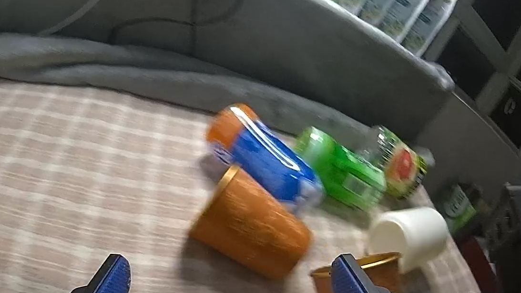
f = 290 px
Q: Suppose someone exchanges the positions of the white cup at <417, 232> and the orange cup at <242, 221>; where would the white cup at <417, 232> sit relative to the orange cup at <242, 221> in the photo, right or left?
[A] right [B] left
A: B
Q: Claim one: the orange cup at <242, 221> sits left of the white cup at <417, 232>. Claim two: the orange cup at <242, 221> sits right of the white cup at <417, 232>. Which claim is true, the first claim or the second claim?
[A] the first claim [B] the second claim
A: A
